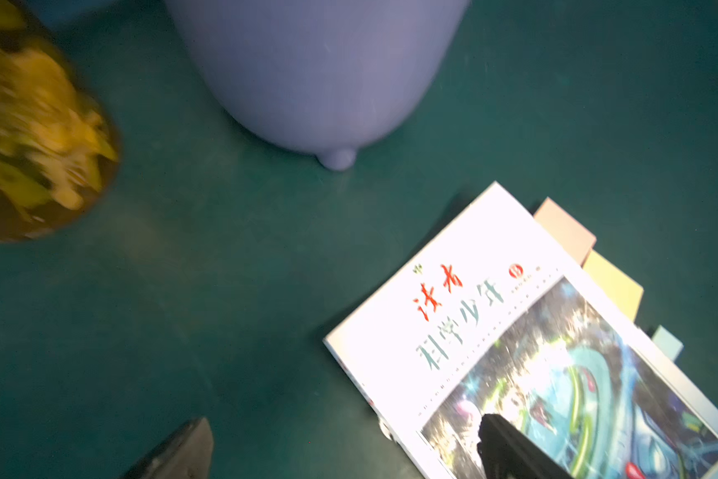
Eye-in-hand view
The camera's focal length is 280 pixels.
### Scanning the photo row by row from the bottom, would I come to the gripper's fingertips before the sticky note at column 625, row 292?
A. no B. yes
B.

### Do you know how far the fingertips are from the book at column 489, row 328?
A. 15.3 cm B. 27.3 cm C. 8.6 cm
A.

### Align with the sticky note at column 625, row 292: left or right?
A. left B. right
B.

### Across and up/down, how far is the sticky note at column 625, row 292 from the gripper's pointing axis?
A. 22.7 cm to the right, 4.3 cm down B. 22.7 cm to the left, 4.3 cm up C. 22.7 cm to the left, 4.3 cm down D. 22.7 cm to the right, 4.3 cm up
A.

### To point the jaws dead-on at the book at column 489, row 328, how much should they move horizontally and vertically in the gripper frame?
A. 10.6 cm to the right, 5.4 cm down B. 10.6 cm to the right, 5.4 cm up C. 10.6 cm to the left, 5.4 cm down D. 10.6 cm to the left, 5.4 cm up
A.

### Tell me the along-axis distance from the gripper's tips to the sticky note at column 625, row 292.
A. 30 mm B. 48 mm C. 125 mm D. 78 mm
C.

